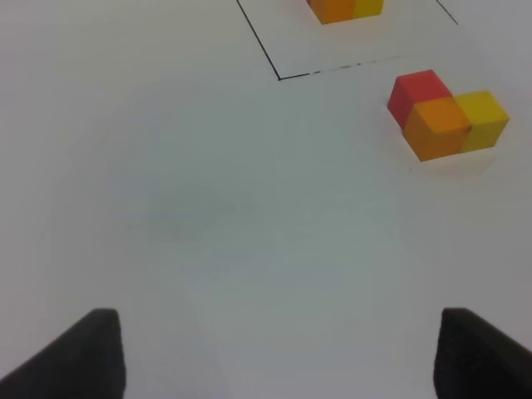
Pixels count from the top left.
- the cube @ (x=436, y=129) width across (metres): 0.060
